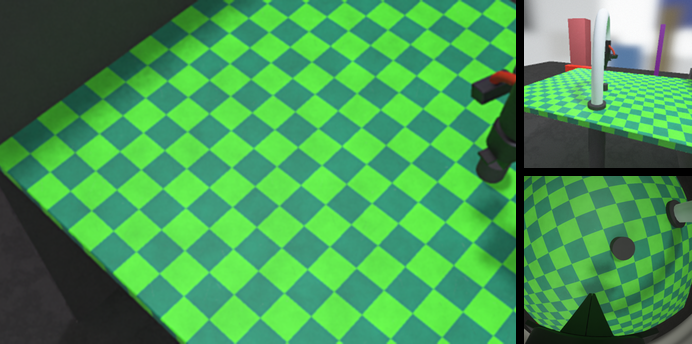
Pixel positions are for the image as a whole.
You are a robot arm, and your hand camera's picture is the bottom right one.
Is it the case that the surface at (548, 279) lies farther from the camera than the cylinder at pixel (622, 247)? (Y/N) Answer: Y
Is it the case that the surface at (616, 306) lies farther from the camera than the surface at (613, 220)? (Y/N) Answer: Y
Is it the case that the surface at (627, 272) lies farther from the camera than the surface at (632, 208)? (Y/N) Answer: Y
